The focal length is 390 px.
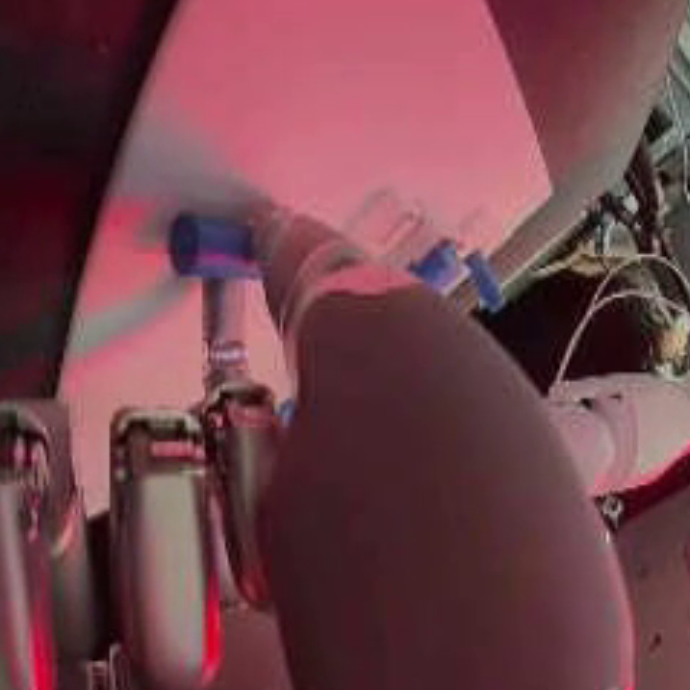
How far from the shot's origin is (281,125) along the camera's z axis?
3.94 inches

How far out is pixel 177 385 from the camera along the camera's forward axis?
18.3 cm

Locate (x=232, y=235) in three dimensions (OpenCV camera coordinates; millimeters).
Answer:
(-35, -28, 116)

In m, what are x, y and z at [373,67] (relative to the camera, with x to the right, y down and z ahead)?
(0.009, -0.064, 0.103)

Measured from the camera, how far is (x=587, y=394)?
420mm

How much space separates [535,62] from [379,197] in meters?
0.088

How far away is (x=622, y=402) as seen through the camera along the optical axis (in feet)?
1.330

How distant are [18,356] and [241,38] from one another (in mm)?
106

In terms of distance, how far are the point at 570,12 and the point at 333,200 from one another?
0.123 meters

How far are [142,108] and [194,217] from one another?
0.035 meters

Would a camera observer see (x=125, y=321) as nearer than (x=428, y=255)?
Yes

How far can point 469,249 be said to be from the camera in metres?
0.318

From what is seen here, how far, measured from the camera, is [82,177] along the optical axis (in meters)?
0.075

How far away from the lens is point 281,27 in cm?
7.6

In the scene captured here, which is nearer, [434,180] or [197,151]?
[197,151]

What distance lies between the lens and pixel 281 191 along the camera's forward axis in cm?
12.2

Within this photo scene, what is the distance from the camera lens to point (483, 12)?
0.107 m

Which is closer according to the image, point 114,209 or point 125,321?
point 114,209

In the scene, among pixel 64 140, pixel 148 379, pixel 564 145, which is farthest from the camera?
pixel 564 145

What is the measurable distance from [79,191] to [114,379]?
85 millimetres

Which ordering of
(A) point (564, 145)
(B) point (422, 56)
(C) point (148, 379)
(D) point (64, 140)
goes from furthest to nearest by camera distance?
(A) point (564, 145) → (C) point (148, 379) → (B) point (422, 56) → (D) point (64, 140)

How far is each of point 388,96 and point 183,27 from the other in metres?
0.071

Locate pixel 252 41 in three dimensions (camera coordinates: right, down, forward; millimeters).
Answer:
(-19, -54, 75)
